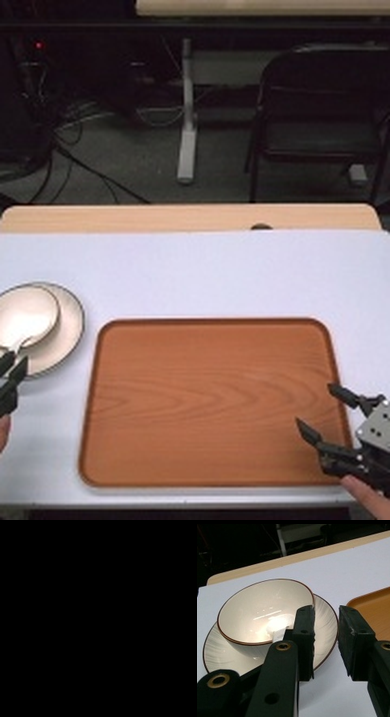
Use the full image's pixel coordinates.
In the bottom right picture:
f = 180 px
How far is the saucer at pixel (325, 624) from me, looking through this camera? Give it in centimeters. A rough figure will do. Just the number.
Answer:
25
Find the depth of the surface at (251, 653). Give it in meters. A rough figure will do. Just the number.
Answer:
0.18
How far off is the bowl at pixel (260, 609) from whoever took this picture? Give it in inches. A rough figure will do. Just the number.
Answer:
10
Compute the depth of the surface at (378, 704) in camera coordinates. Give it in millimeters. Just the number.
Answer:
67
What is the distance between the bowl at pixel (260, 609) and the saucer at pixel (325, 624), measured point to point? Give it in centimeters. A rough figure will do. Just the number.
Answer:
9
